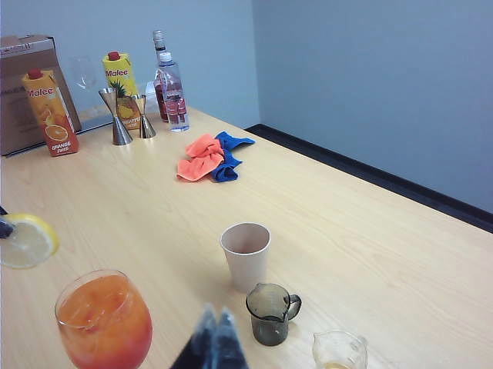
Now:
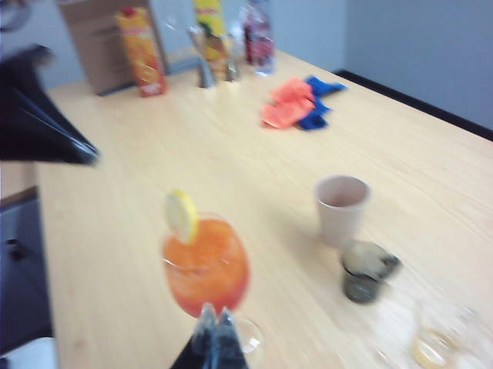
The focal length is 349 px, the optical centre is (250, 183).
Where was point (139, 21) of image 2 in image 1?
[47, 82]
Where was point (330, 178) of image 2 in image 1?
[235, 227]
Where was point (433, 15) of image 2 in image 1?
[329, 77]
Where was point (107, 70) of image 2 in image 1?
[12, 130]
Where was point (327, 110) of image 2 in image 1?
[238, 163]
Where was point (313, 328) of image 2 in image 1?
out of view
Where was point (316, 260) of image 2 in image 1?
[229, 307]
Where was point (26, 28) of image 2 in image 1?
out of view
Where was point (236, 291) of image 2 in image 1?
[136, 349]
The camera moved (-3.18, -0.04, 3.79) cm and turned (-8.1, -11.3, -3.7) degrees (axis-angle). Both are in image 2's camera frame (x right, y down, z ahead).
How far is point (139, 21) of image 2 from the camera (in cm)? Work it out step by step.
Match in image 1: (47, 82)
Lens distortion: small
Without the rotation = (47, 82) rotated by (8.1, 11.3, 3.7) degrees = (131, 27)
Parallax in x = 131 - 139 = -8 px, too small to triangulate
Depth by eye ≈ 91.6 cm
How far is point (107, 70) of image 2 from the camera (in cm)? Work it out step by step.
Match in image 1: (12, 130)
Lens distortion: small
Without the rotation = (12, 130) rotated by (8.1, 11.3, 3.7) degrees = (101, 74)
Parallax in x = 101 - 107 = -6 px, too small to triangulate
Depth by eye ≈ 106.3 cm
